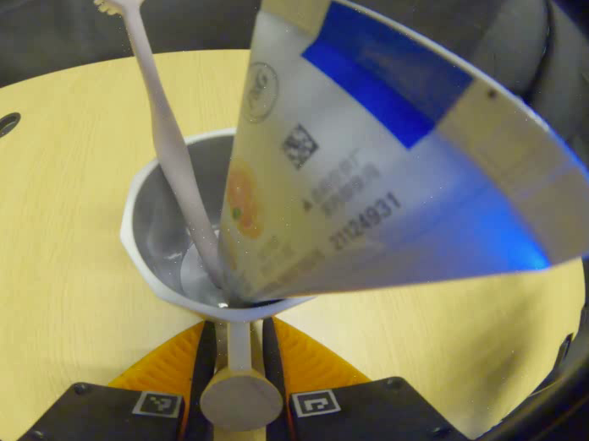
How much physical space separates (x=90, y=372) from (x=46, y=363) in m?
0.037

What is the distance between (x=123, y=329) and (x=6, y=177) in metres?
0.226

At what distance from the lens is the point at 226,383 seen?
0.251 ft

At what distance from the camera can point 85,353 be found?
11.3 cm

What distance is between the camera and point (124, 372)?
7.5 cm

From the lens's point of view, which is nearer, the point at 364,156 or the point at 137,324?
the point at 364,156

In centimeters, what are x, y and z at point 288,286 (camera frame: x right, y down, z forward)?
(-0.1, 2.0, 6.9)

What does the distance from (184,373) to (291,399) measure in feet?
0.142

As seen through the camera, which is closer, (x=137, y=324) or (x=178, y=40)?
(x=137, y=324)

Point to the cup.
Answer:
[162, 229]

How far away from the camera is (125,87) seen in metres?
0.252

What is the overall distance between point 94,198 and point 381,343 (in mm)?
255

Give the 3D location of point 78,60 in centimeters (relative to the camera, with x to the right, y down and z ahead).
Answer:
(-38.7, -34.8, 29.9)

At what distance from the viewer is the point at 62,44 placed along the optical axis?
0.814 feet

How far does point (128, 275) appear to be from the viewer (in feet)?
0.499

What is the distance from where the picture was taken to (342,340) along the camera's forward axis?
0.540ft

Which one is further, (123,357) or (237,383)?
(123,357)

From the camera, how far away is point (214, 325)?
12.6 cm
